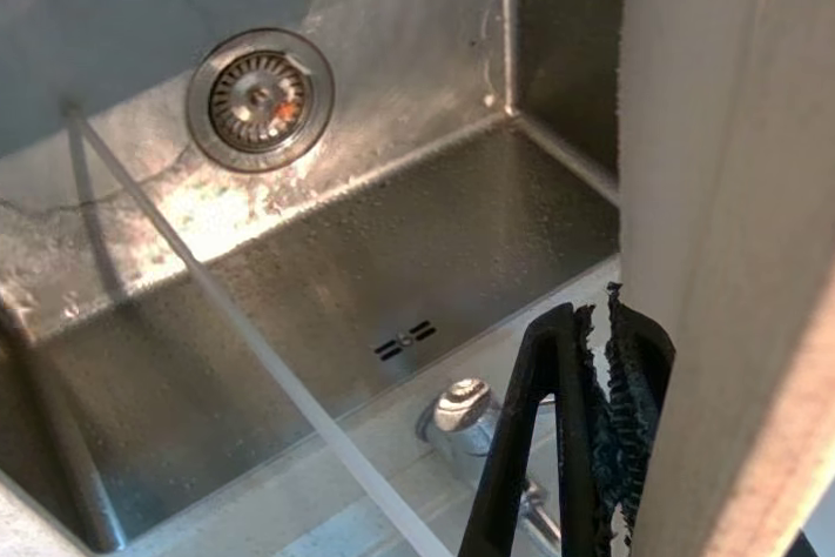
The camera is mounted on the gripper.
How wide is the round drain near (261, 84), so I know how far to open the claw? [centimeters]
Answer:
11.3 cm.
